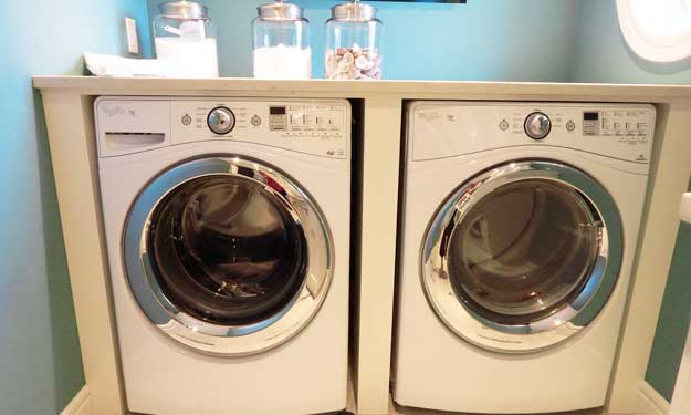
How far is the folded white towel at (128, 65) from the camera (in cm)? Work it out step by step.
Opposite edges: (83, 61), (173, 70)
Actual span ~ 24.2 cm
Apparent span = sqrt((173 - 83)**2 + (70 - 61)**2) = 90 px
Focal length ~ 420 px
Depth = focal length * actual span / apparent span = 420 * 24.2 / 90 = 112.9 cm
